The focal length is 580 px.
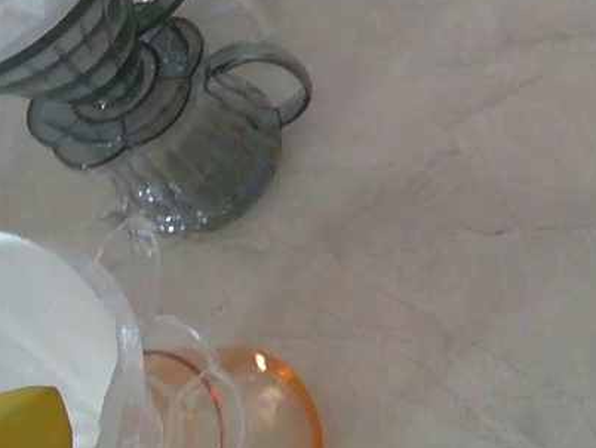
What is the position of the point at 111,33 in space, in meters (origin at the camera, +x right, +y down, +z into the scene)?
(-0.074, -0.077, 0.236)

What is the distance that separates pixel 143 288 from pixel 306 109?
15.0 cm

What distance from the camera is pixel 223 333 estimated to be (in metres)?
0.33

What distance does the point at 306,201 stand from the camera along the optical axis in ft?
1.14

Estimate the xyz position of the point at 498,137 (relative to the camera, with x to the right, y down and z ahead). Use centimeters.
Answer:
(11.4, -4.9, 32.0)

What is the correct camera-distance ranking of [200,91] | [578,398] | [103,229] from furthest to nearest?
[103,229] > [200,91] > [578,398]

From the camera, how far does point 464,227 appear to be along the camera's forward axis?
30.8 centimetres

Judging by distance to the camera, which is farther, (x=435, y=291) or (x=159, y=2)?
(x=435, y=291)

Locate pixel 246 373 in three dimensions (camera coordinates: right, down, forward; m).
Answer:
(-0.027, 0.079, 0.317)

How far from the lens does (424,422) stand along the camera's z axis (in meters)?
0.28

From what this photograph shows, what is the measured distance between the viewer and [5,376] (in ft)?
0.66

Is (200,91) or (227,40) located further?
(227,40)

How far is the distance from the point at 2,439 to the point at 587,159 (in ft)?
0.98

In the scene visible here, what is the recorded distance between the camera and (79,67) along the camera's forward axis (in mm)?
234

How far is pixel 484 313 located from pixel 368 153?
0.12 meters

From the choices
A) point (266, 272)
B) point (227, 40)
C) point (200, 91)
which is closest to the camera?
point (200, 91)

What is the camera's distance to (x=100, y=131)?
0.28 m

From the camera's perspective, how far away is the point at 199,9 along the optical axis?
0.44 metres

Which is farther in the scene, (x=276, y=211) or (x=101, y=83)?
(x=276, y=211)

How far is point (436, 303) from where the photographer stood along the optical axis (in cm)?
29.8

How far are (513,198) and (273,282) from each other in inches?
5.54

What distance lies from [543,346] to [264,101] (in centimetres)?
21.2

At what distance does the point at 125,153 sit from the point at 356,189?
13.1 cm
